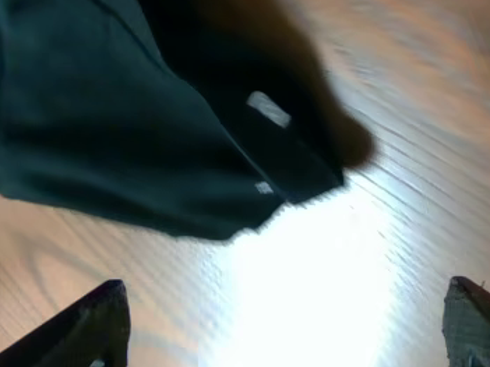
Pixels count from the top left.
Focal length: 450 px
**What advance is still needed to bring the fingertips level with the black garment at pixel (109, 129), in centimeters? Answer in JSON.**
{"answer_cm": 13.0}

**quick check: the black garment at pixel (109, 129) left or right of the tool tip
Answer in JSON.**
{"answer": "left"}

